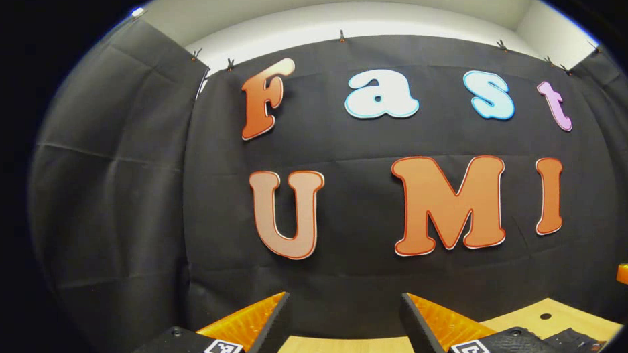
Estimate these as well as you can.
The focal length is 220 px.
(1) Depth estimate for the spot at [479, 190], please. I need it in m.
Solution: Approximately 0.471 metres.
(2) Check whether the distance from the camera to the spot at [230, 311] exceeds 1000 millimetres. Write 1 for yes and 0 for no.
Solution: 0
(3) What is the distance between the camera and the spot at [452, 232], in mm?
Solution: Approximately 503 millimetres.
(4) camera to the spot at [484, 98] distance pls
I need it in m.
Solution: Approximately 0.484 metres.
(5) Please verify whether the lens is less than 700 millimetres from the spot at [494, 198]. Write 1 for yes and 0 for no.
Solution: 1
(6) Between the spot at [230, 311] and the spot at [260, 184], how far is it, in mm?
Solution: Approximately 624 millimetres.
